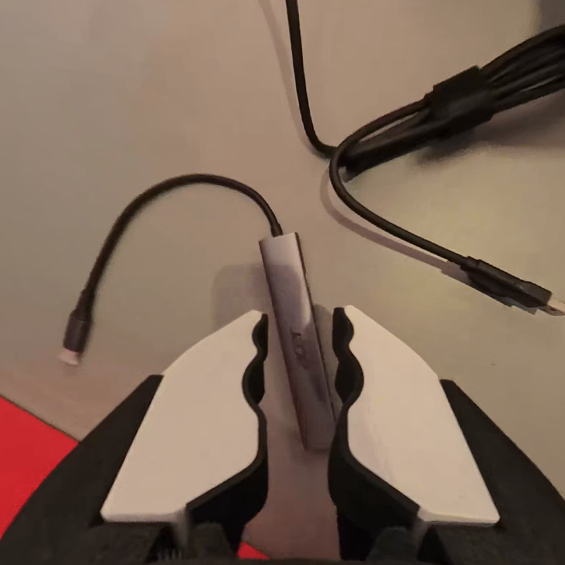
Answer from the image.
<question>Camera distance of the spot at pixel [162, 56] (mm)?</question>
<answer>215 millimetres</answer>
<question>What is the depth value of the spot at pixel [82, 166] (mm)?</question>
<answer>225 millimetres</answer>
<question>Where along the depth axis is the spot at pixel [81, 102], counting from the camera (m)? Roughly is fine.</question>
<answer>0.22 metres</answer>
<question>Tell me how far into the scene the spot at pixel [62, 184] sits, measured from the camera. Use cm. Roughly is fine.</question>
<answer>23 centimetres</answer>
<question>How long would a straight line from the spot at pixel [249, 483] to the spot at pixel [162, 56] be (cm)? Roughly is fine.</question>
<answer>22 centimetres</answer>
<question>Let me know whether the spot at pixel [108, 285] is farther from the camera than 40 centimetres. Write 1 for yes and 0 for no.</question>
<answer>0</answer>
